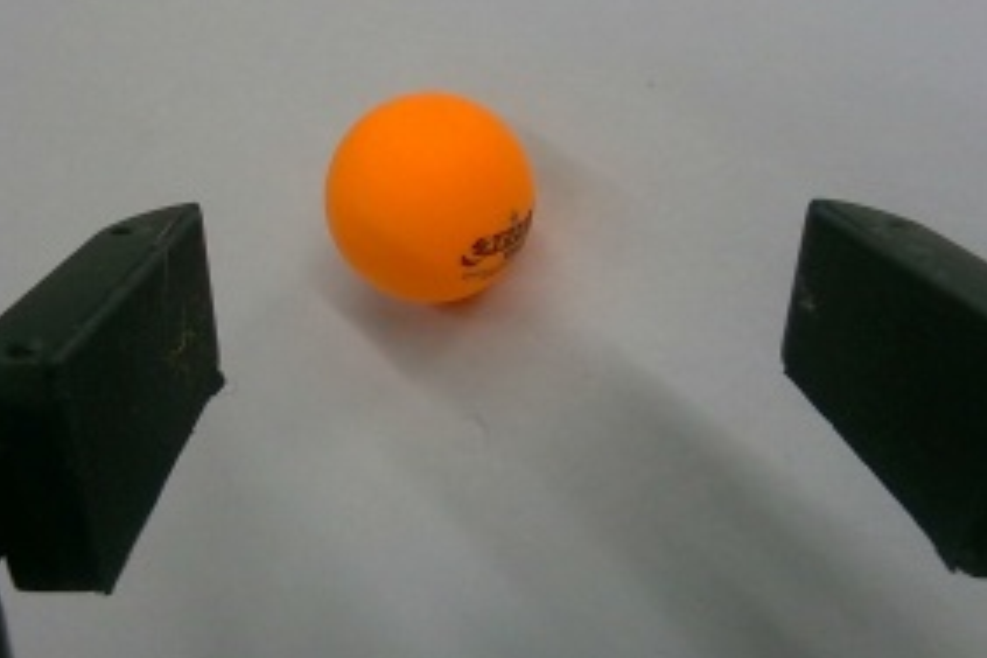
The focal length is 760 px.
The orange ball near column 428, row 187 measures 37 millimetres across.
